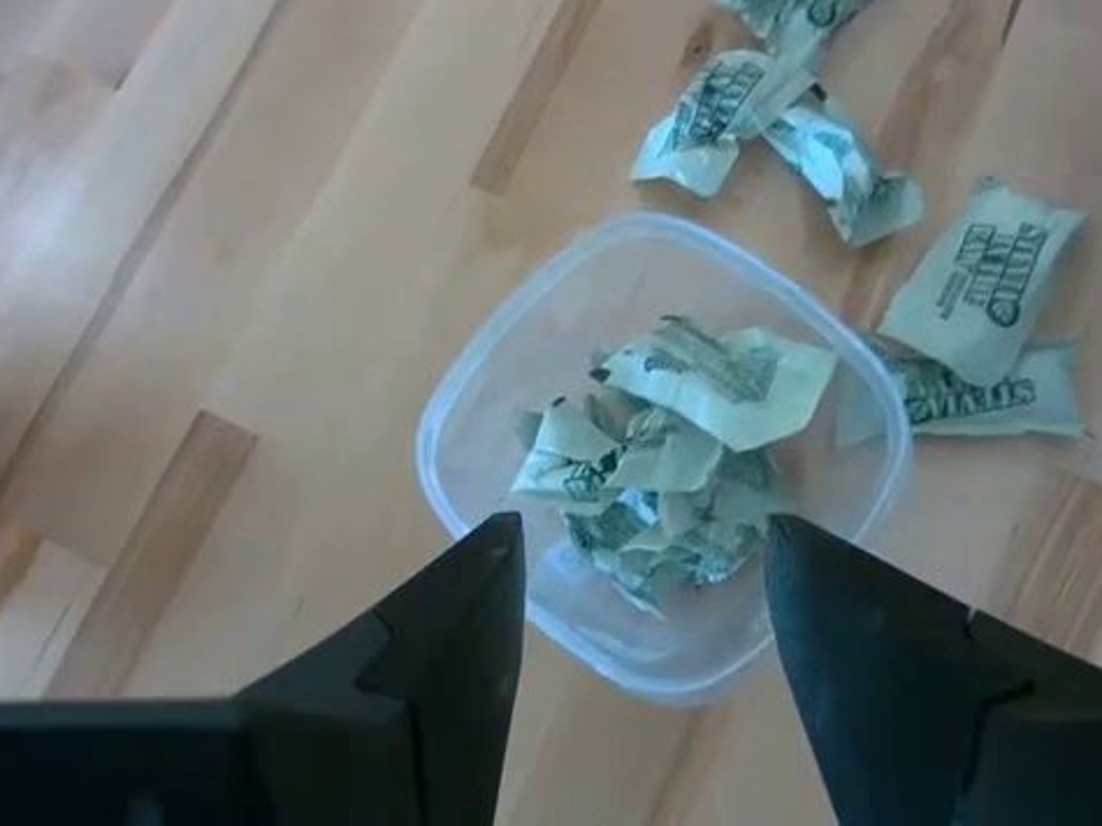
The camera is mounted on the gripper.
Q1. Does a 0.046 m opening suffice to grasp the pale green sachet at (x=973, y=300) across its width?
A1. Yes.

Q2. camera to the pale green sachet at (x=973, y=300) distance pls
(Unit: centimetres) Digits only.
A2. 19.0

